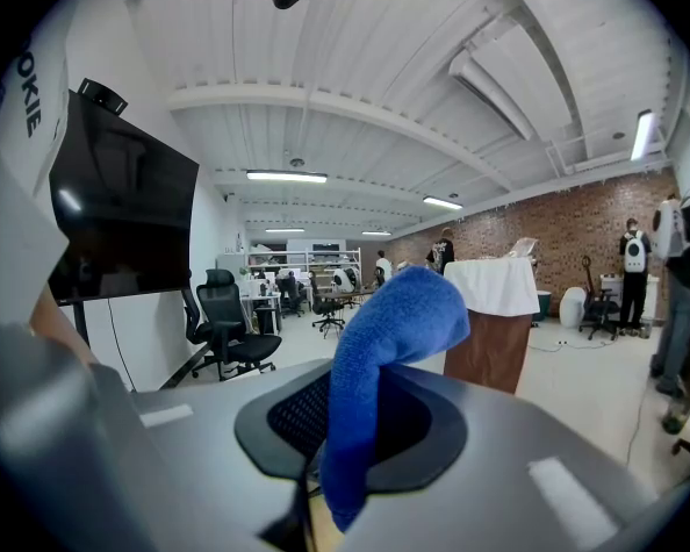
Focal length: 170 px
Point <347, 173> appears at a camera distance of 292 centimetres.
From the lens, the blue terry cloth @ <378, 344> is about 8 centimetres away.
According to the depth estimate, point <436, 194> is 359 centimetres from the camera.
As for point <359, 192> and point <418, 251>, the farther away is point <418, 251>.
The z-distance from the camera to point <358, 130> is 188 centimetres.
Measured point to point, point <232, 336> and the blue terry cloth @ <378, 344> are 188 centimetres apart.
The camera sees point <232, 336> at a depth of 150 centimetres.
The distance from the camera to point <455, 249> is 406 centimetres.
